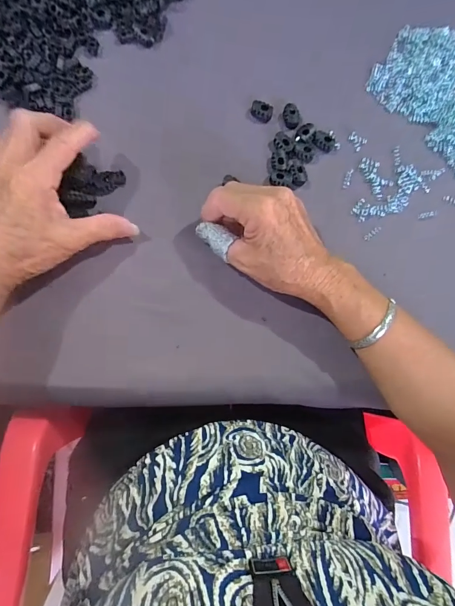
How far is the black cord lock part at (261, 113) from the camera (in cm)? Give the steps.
Edges: (250, 108), (272, 116)
True span ≈ 2.4 cm
Apparent span = √((272 - 250)² + (116 - 108)²) = 23 px
Focal length ≈ 360 px
Distance from the camera = focal length · true span / apparent span = 360 · 2.4 / 23 = 37.6 cm
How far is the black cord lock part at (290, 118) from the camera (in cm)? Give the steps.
Edges: (291, 103), (291, 130)
True span ≈ 2.8 cm
Apparent span = 130 - 103 = 27 px
Distance from the camera = focal length · true span / apparent span = 360 · 2.8 / 27 = 37.3 cm
